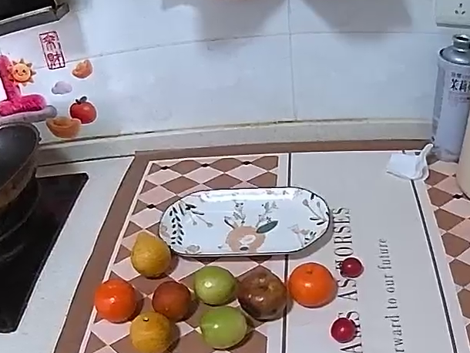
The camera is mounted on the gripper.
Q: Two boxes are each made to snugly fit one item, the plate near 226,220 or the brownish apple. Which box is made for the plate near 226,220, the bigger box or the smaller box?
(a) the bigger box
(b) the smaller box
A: a
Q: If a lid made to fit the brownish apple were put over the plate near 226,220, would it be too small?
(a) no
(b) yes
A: b
